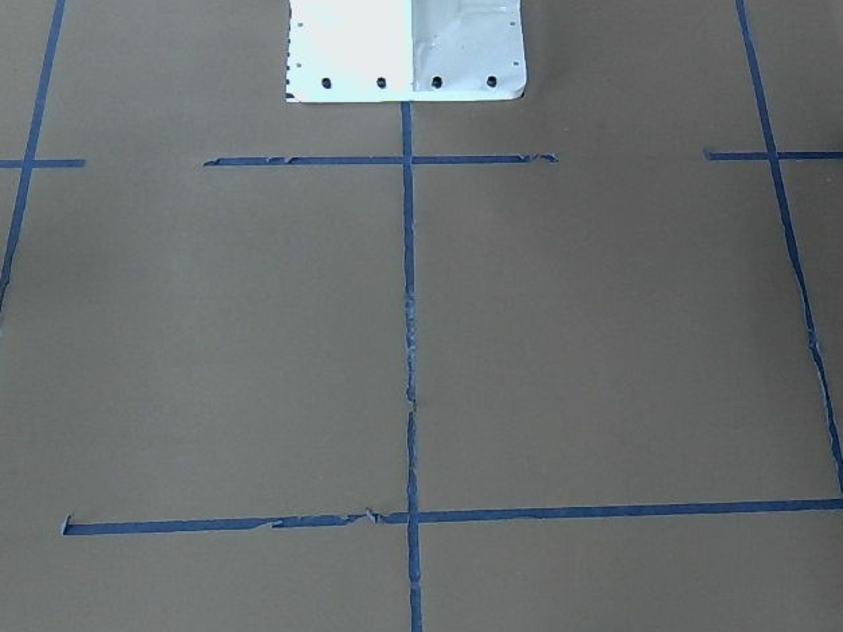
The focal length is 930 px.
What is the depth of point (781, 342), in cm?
92.4
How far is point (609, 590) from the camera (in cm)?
81.4
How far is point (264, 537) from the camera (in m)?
0.821
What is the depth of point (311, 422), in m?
0.872
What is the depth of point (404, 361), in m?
0.897
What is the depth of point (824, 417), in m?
0.893
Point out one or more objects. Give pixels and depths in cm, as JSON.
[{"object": "white pedestal column with base", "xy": [382, 8], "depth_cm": 99.5}]
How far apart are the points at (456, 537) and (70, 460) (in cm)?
35.8
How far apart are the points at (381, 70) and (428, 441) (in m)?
0.441
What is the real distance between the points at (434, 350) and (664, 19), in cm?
52.0
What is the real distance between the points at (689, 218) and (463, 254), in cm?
24.4
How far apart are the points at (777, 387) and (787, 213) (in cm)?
21.1
